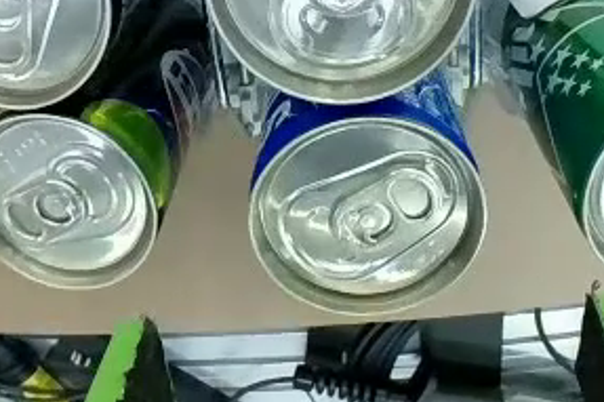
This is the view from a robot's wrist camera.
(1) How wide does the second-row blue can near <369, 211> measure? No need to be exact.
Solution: 5 centimeters.
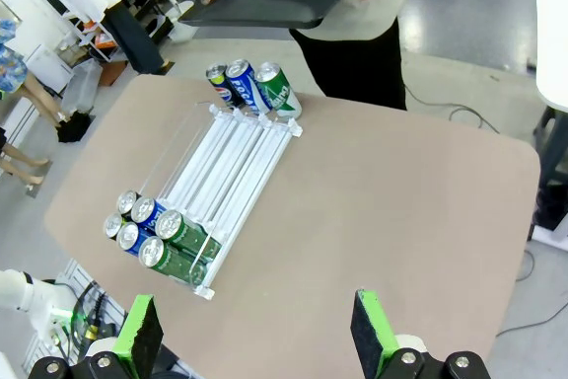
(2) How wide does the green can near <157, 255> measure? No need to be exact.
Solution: 4 centimeters.
